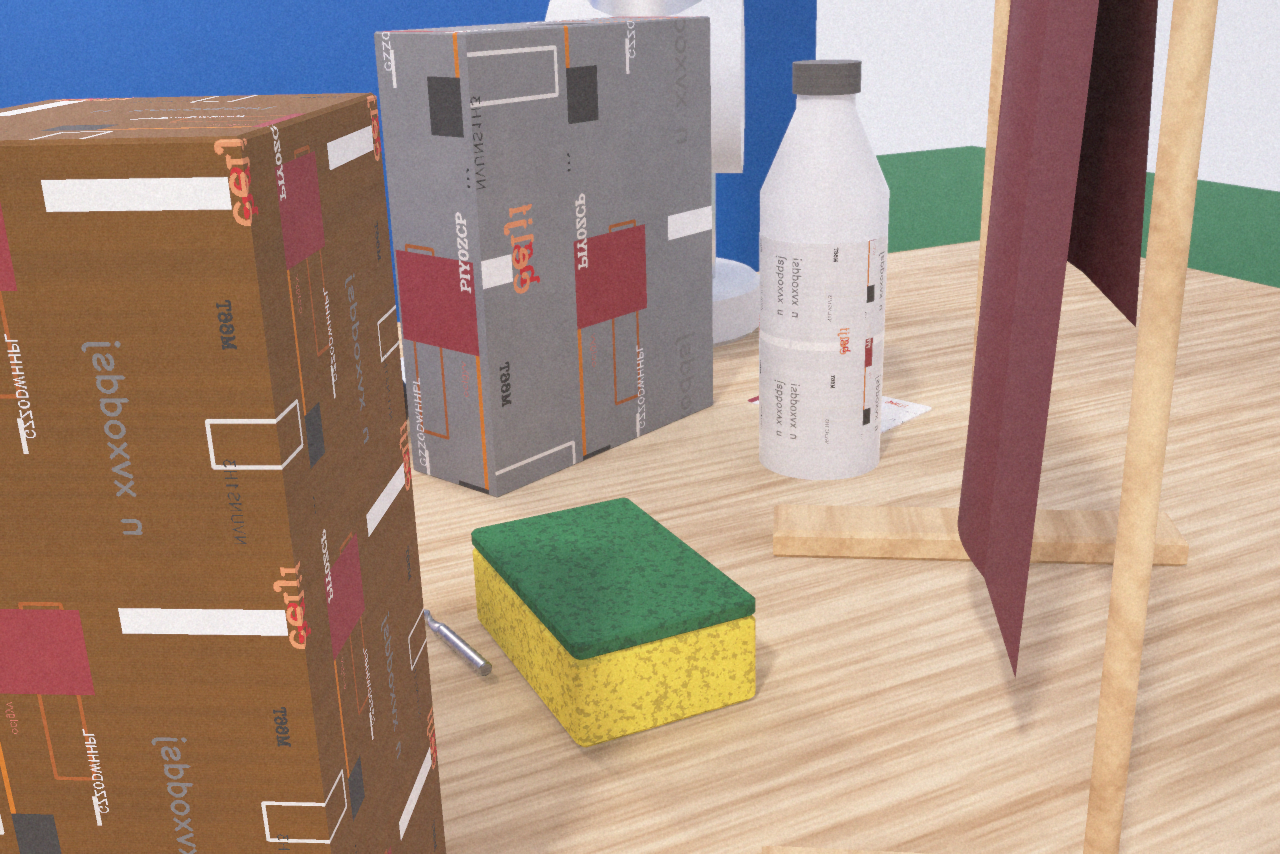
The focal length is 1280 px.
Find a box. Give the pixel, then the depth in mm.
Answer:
[548, 237], 577 mm

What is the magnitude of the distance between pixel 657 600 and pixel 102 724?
202 millimetres

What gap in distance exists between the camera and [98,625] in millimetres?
222

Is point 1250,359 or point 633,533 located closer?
point 633,533

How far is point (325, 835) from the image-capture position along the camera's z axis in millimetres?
234

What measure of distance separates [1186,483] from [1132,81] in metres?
0.318

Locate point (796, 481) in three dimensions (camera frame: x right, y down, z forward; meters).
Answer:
(0.073, 0.025, 0.594)

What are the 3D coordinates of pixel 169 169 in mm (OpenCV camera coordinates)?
(-71, -39, 195)

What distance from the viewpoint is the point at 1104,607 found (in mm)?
470

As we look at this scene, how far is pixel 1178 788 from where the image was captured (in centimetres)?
36.6

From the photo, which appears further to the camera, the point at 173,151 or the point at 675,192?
the point at 675,192

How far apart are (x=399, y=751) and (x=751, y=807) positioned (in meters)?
0.123

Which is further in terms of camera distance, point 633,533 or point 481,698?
point 633,533

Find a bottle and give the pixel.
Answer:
(822,284)

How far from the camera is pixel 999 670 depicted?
430 millimetres

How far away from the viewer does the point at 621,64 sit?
1.940 feet

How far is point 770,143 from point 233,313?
1.253m

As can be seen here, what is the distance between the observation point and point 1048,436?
0.642 m

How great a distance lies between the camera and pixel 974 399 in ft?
1.385
